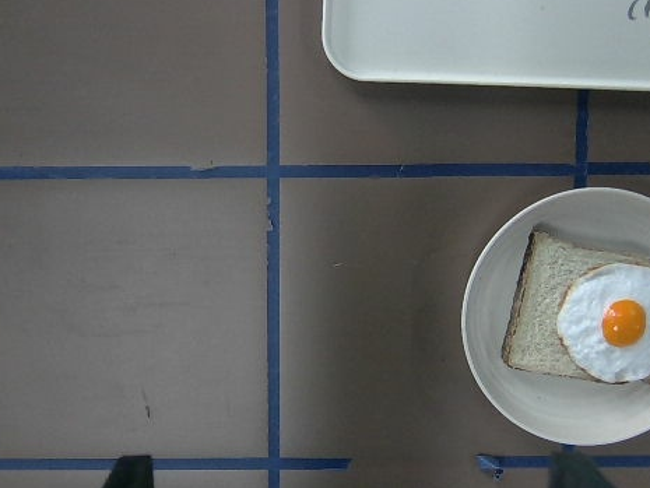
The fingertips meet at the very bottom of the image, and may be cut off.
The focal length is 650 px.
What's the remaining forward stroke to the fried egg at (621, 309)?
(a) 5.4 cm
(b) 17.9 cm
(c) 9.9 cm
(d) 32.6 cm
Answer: (d)
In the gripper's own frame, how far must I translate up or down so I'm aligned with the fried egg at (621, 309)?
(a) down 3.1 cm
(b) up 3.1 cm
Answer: (a)
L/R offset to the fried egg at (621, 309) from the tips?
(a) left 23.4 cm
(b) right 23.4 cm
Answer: (b)
